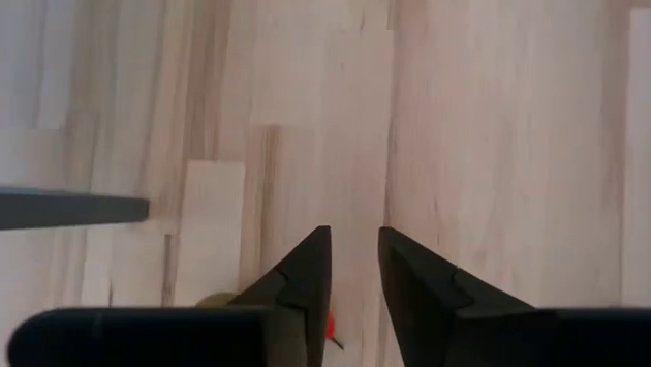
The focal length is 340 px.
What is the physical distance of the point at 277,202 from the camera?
216mm

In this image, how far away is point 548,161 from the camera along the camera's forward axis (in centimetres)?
19.9

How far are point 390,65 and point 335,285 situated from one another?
143mm

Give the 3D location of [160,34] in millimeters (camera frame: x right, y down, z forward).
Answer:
(-115, -104, 232)

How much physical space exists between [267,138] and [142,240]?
0.110m

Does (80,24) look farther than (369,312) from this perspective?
Yes

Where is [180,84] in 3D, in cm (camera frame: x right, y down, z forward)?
(-9.9, -6.8, 22.8)

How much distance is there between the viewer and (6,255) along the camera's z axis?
0.773 feet

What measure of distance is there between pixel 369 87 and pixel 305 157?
61mm

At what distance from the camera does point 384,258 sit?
96 millimetres

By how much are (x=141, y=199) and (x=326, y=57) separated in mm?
154

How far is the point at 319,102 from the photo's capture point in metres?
0.216

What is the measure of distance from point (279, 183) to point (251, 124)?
0.043m

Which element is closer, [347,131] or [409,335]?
[409,335]

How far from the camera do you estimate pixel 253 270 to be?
215 millimetres

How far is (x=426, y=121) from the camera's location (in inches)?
8.20

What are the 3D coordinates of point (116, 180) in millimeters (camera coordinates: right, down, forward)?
(-144, -2, 229)

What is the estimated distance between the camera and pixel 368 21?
0.709 ft

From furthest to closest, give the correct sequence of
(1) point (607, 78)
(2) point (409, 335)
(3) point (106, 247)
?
(3) point (106, 247)
(1) point (607, 78)
(2) point (409, 335)

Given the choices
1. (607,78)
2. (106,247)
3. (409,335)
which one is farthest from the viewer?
(106,247)

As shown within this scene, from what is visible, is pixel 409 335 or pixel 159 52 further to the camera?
pixel 159 52

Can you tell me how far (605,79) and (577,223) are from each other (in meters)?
0.088

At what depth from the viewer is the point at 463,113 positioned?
0.676 ft
